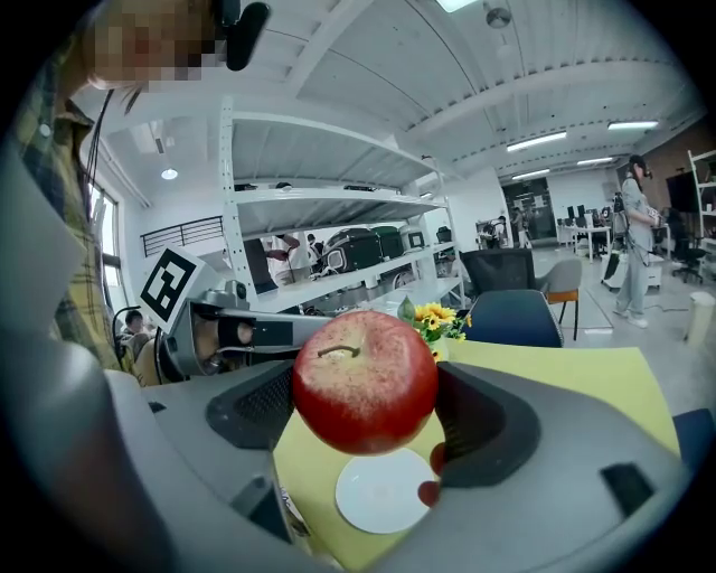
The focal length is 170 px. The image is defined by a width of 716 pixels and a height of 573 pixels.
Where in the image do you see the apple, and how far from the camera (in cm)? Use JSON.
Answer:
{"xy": [366, 381], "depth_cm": 6.5}

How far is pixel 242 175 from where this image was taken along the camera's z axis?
90.2 cm

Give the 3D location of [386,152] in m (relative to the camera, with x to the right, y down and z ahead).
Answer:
(0.192, -1.006, 1.112)

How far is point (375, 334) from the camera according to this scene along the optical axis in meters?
0.082

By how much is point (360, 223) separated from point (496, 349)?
5.046 feet

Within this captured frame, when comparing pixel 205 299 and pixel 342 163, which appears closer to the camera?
pixel 205 299

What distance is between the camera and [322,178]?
1354 mm

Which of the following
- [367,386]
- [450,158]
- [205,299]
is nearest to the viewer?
[367,386]

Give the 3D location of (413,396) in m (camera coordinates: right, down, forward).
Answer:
(0.022, 0.049, 0.062)

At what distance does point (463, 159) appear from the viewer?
3071 mm

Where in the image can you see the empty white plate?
[384,492]

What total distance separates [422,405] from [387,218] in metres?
1.907

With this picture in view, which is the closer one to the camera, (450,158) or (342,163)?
(342,163)

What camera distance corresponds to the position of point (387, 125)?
5.982ft

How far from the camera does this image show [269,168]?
950mm

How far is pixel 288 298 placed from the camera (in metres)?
0.619

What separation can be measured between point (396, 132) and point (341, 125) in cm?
93.2

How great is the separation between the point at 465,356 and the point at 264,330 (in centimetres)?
51.7

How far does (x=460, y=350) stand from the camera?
1.487 ft
